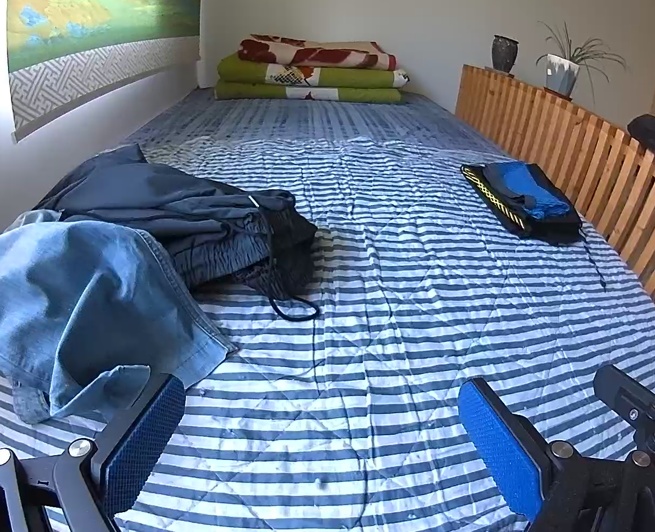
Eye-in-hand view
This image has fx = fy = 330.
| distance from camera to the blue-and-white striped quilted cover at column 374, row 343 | 380 millimetres |
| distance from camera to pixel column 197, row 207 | 380 millimetres |
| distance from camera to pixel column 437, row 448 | 278 millimetres |
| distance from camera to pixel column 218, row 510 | 221 millimetres |
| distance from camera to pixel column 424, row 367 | 355 millimetres |
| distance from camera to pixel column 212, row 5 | 1404 millimetres |
